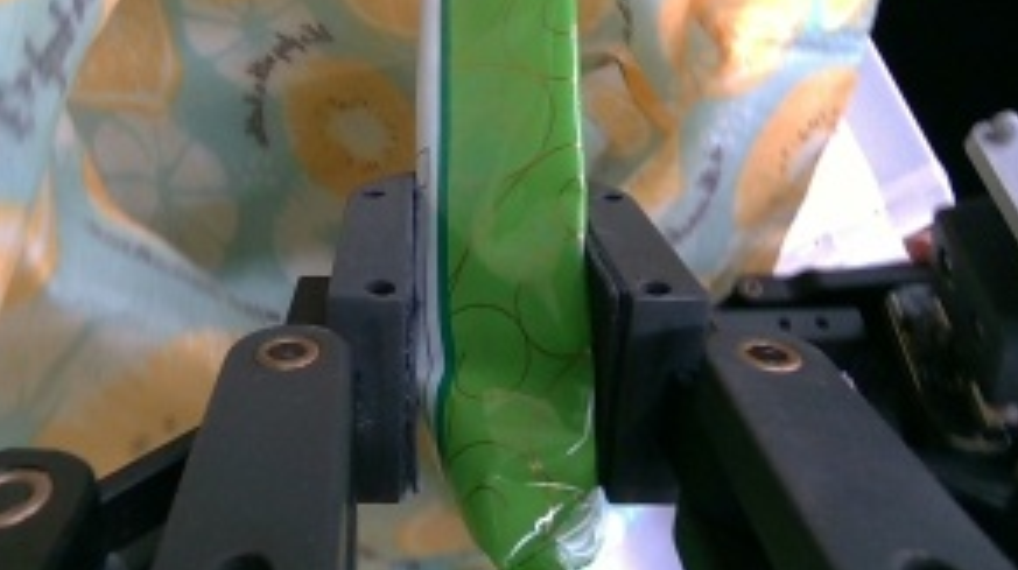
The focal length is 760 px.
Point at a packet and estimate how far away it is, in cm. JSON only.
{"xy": [505, 225], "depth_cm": 9.0}
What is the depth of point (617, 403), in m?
0.08
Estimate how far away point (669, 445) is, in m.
0.08
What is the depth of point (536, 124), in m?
0.09
